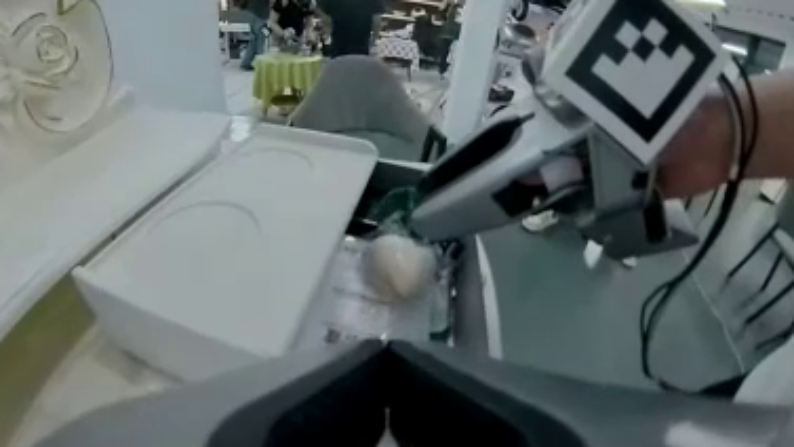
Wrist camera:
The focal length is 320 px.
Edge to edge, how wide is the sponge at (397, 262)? around 2.3 inches
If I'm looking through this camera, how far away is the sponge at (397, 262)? around 9.9 inches
